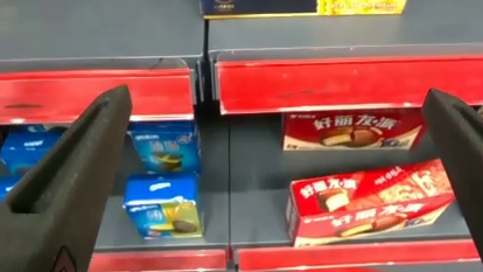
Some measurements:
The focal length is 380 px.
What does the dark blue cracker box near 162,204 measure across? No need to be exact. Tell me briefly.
The dark blue cracker box near 162,204: about 92 mm.
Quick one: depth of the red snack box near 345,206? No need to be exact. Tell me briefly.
Close to 480 mm.
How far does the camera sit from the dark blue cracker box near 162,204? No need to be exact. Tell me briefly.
The depth is 472 mm.
